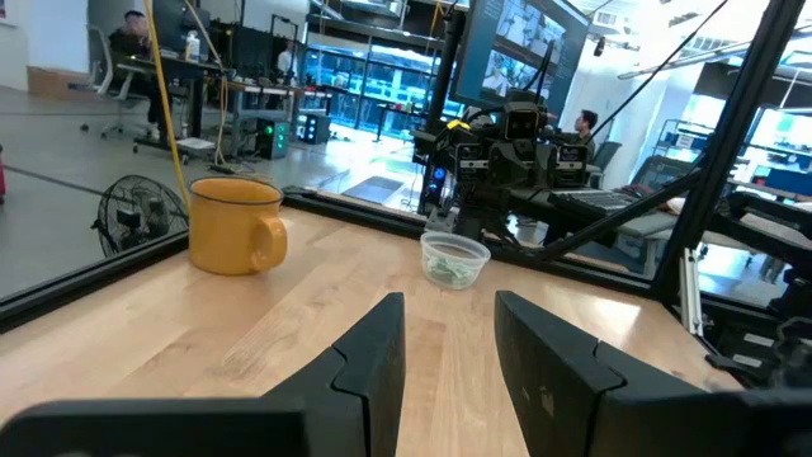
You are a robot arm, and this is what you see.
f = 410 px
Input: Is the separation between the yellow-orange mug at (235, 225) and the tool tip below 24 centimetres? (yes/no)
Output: no
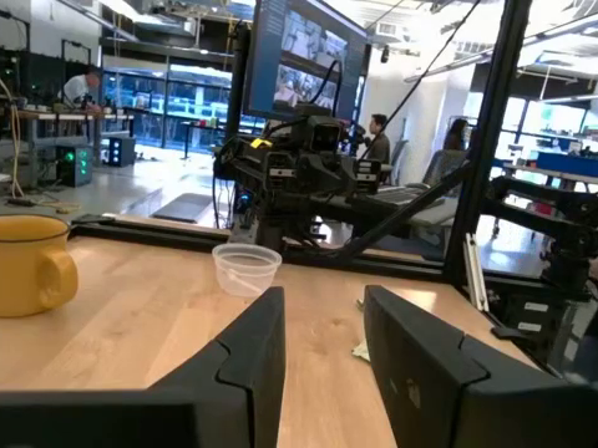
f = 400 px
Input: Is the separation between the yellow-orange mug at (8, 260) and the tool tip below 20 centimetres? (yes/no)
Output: no
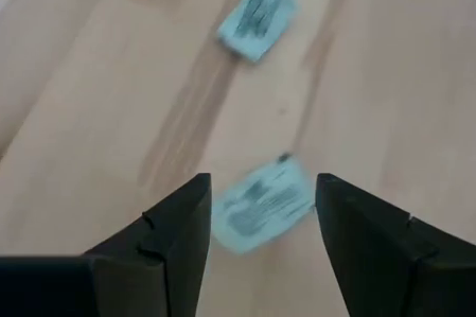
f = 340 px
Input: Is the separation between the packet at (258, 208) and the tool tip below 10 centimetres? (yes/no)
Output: yes
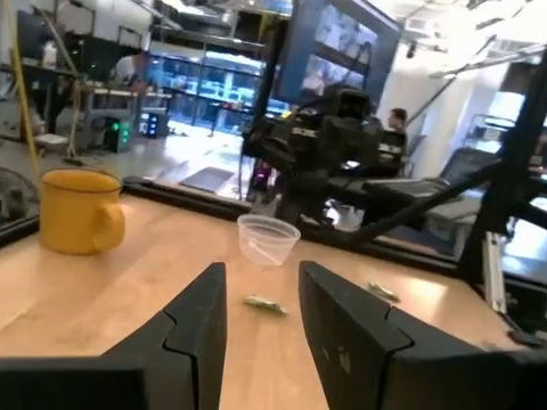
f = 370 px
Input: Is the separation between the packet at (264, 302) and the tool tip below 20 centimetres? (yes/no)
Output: no
